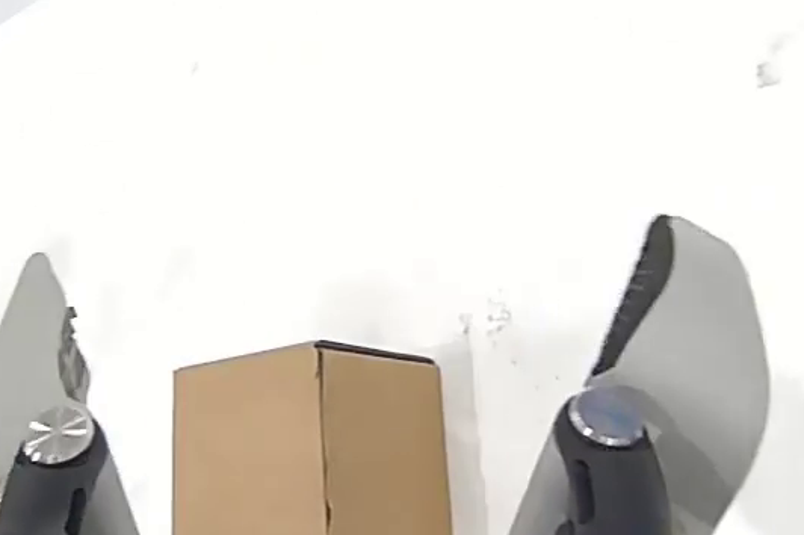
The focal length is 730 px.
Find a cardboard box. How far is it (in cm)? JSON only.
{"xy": [310, 466], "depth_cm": 25.3}
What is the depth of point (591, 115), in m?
0.294
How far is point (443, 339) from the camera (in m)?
0.321
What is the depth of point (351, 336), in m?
0.354
